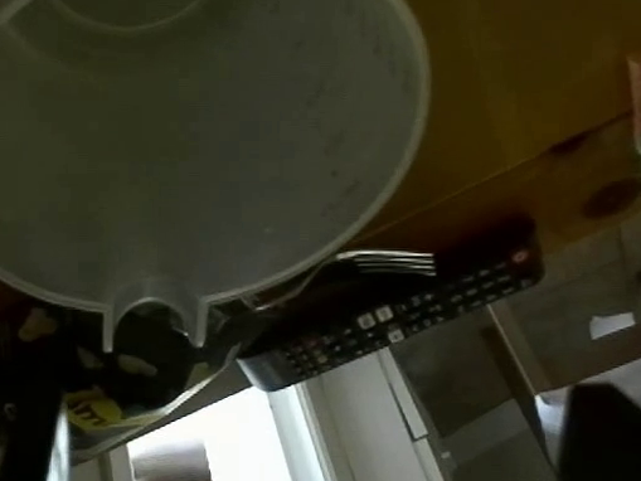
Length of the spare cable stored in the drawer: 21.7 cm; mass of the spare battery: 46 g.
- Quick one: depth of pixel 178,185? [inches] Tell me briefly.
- Somewhere near 13.1 inches.
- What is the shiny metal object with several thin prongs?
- Fork
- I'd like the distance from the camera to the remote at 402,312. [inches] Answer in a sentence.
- Its depth is about 19.7 inches.
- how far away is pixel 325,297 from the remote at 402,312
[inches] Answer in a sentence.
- I get 1.6 inches.
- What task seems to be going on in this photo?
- The gripper seems to be reaching toward or handling household items on a wooden surface.
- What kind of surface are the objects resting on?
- They are resting on a brown wooden surface, seen at a tilt.
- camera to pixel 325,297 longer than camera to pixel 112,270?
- yes
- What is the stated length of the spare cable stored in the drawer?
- 21.7 cm
